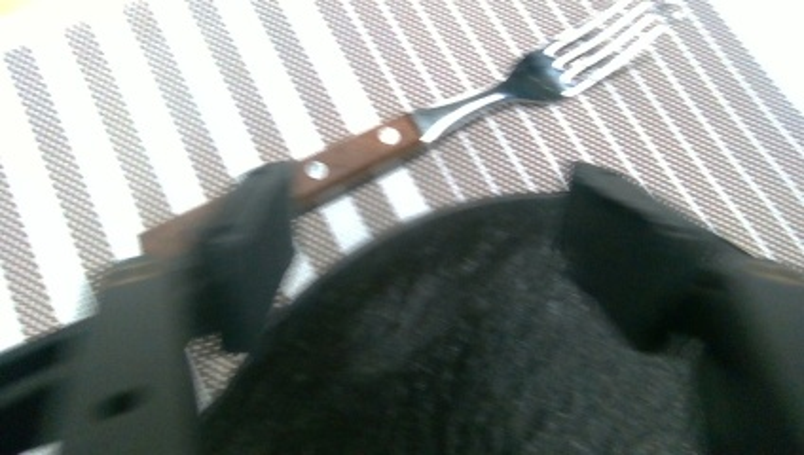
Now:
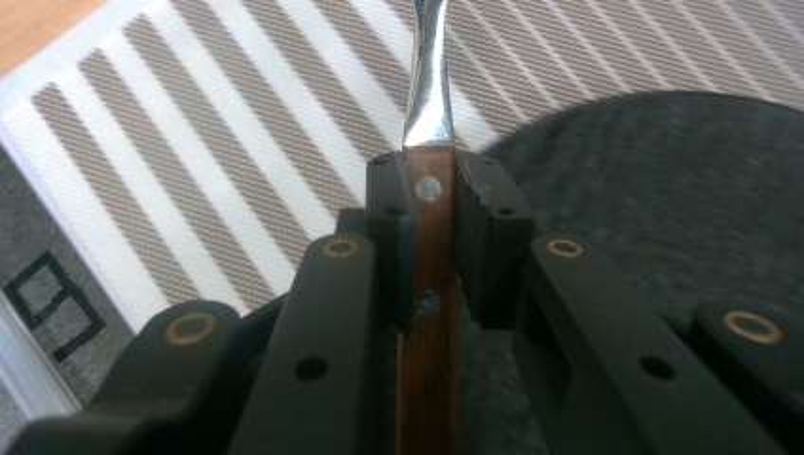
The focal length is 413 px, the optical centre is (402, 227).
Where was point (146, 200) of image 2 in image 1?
[36, 210]
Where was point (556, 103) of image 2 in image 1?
[500, 189]
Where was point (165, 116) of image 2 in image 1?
[86, 125]
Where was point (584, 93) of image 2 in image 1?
[530, 185]
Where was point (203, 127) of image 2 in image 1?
[124, 145]
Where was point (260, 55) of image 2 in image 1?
[205, 84]
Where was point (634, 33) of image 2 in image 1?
[588, 135]
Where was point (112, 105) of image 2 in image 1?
[30, 102]
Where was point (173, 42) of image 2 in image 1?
[117, 53]
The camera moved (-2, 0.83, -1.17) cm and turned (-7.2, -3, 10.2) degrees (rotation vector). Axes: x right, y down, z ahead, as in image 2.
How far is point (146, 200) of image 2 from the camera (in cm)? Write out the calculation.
Same point in image 1: (36, 210)
Lens distortion: small
With the camera's turn undone = (36, 210) rotated by (7.2, 3, -10.2) degrees = (70, 221)
Parallax in x = 70 - 146 = -76 px
Pixels from centre = 70 - 402 = -332 px
Depth = (focal length · move right - pixels from centre · move ahead) / parallax = (413 · (-2) - (-332) · (-1.17)) / (-76) = (-826 - 388.44) / (-76) = -1214.44 / (-76) = 16.0 cm
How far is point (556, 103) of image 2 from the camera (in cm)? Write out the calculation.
Same point in image 1: (500, 189)
Lens distortion: small
With the camera's turn undone = (500, 189) rotated by (7.2, 3, -10.2) degrees = (512, 116)
Parallax in x = 512 - 556 = -44 px
Pixels from centre = 512 - 402 = 110 px
Depth = (focal length · move right - pixels from centre · move ahead) / parallax = (413 · (-2) - 110 · (-1.17)) / (-44) = (-826 - (-128.7)) / (-44) = -697.3 / (-44) = 15.8 cm
